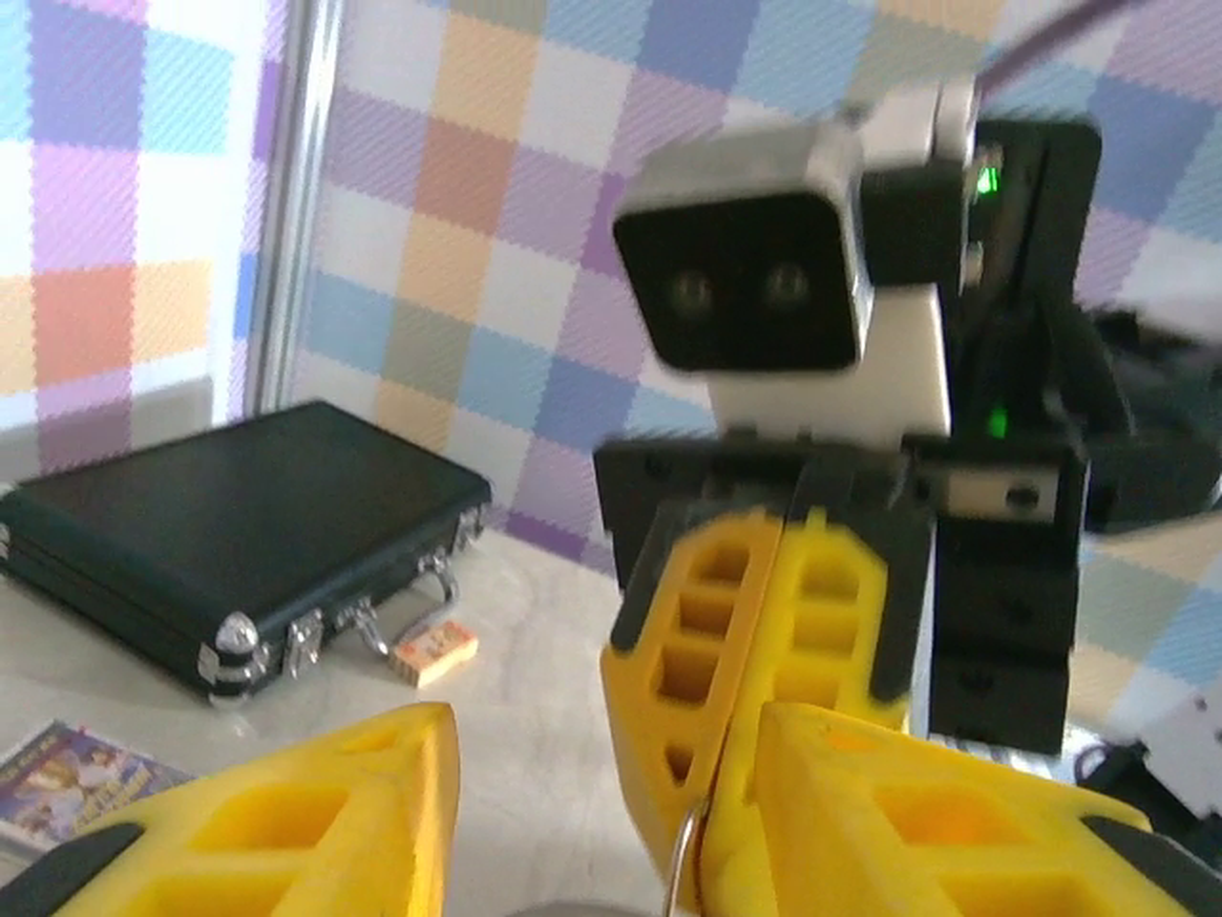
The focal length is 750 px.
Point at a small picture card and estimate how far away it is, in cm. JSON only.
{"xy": [58, 784], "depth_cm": 35.0}
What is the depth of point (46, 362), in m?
0.554
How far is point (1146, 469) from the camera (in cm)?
21.1
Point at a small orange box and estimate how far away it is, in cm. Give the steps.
Location: (436, 652)
Endpoints: (422, 630), (447, 674)
Size in pixels = sqrt((447 - 422)**2 + (674 - 630)**2) = 51 px
True size ~ 3.5 cm
Depth = focal length * true size / size in pixels = 750 * 3.5 / 51 = 51.5 cm
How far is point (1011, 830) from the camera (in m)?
0.063
